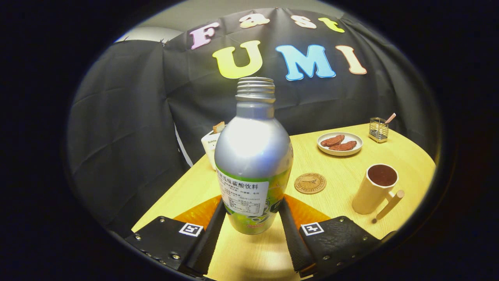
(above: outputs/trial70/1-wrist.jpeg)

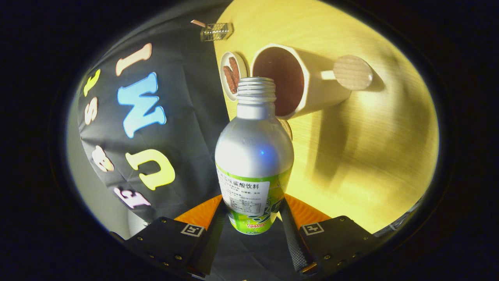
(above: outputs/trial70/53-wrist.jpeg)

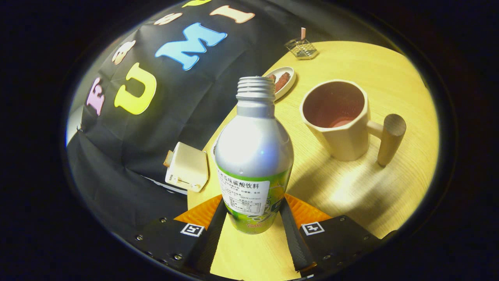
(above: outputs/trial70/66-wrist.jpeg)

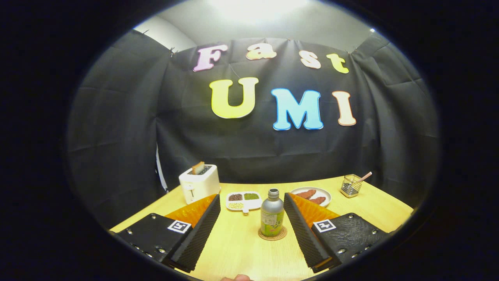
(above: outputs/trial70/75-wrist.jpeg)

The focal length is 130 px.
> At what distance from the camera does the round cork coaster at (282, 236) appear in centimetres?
Around 27.7 cm.
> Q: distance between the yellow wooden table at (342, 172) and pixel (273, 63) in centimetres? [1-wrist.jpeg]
Around 71.3 cm.
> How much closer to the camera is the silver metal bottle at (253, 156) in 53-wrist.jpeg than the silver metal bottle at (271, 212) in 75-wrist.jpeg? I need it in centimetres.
16.7 cm.
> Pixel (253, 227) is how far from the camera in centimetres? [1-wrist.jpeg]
Around 11.4 cm.
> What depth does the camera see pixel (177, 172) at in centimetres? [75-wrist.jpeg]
Around 74.3 cm.
